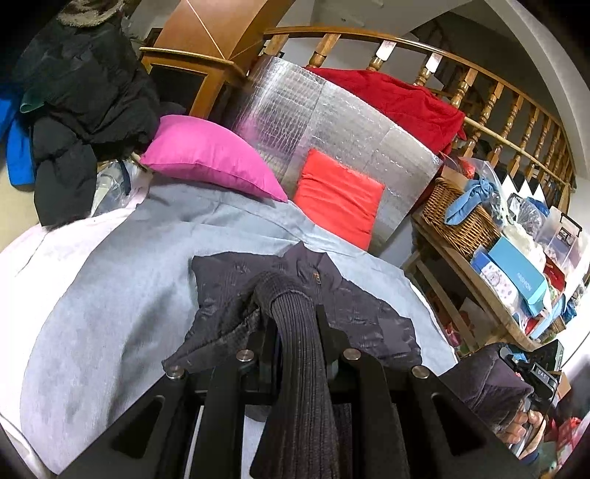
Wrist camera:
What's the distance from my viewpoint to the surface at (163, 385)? 0.057 m or so.
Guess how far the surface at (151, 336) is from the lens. Maybe 0.231 m.
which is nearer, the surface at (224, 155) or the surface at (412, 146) Should be the surface at (224, 155).
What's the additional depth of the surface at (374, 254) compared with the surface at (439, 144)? About 0.327 m.
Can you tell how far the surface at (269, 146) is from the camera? 0.910 m, roughly.
